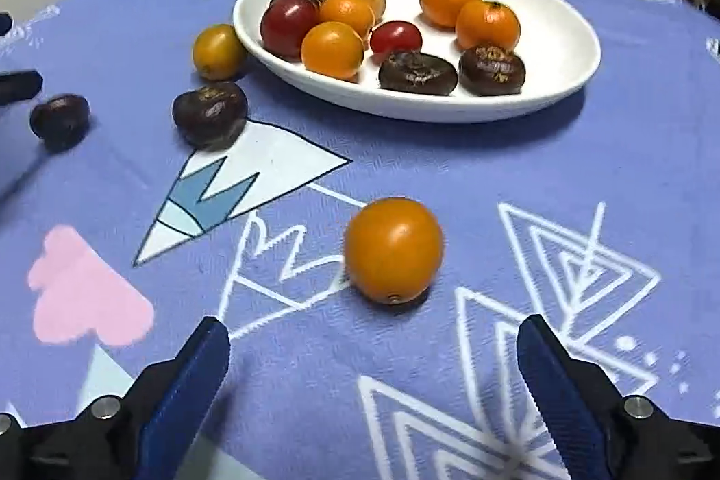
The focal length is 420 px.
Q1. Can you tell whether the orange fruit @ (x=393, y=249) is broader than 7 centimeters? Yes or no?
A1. No

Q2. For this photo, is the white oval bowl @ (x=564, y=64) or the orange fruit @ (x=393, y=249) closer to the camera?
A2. The orange fruit

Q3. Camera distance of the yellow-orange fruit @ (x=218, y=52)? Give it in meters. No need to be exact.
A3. 0.24 meters

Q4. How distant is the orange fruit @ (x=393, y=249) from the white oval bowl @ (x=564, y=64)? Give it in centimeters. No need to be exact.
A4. 20 centimeters

